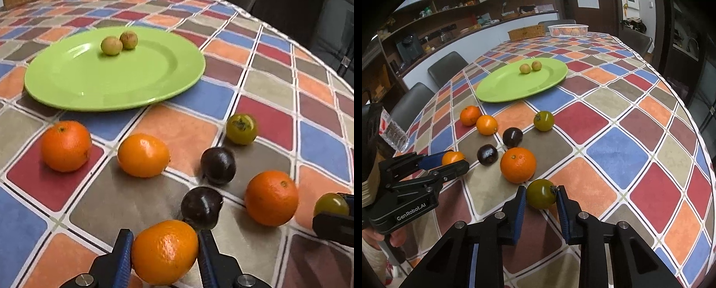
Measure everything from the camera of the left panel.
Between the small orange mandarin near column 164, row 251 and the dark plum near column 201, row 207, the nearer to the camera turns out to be the small orange mandarin.
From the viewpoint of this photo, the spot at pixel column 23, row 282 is 4.3 inches away.
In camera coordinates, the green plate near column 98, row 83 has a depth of 9.9 inches.
